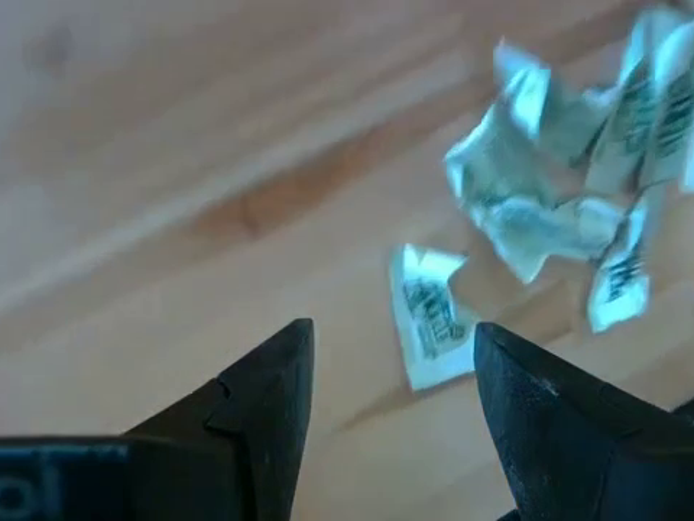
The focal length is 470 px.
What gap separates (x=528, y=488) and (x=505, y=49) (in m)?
0.123

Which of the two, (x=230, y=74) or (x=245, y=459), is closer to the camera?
(x=245, y=459)

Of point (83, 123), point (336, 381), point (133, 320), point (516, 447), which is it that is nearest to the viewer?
point (516, 447)

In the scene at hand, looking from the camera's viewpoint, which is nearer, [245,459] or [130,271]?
[245,459]

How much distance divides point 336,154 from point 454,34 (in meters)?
0.049

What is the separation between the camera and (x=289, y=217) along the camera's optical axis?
14.5 cm

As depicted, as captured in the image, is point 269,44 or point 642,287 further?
point 642,287

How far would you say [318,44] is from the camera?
12.7cm

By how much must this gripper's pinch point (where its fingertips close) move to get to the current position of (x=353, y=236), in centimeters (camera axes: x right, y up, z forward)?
(-1.0, 2.8, 4.5)

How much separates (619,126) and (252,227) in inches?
5.16

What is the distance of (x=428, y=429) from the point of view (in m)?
0.204

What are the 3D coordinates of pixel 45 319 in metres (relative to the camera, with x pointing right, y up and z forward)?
(-0.087, -0.017, 0.136)

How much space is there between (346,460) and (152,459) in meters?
0.174

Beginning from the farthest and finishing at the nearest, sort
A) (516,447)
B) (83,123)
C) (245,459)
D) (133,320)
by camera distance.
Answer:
(133,320), (83,123), (516,447), (245,459)

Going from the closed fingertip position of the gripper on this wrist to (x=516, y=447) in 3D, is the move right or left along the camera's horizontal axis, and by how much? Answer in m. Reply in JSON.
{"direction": "right", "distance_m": 0.018}

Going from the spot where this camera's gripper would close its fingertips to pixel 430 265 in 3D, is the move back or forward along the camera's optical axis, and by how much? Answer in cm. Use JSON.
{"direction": "forward", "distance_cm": 5.6}

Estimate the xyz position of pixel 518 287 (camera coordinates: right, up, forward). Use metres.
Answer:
(0.069, -0.011, 0.185)

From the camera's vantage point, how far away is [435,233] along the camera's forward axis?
6.43 inches

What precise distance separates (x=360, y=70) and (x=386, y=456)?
0.158m

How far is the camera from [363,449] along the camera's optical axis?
19.8 cm

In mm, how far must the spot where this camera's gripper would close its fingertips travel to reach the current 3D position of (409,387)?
88

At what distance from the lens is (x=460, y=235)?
0.546 ft

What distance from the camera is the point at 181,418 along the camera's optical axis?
62mm

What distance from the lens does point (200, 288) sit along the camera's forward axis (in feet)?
0.480

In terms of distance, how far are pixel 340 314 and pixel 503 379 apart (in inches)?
3.32

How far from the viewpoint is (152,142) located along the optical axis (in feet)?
0.411

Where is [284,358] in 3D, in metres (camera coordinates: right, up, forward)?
(-0.011, -0.018, 0.084)
